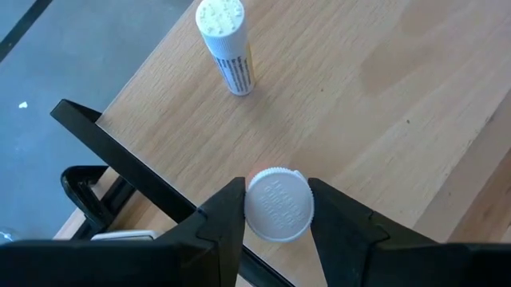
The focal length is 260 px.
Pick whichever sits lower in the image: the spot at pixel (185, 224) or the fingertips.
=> the spot at pixel (185, 224)
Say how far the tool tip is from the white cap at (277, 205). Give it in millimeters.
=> 18
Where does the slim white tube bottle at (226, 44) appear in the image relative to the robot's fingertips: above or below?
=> above
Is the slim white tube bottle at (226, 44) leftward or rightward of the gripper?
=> left
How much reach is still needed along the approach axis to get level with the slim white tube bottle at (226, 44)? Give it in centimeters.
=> 1.0
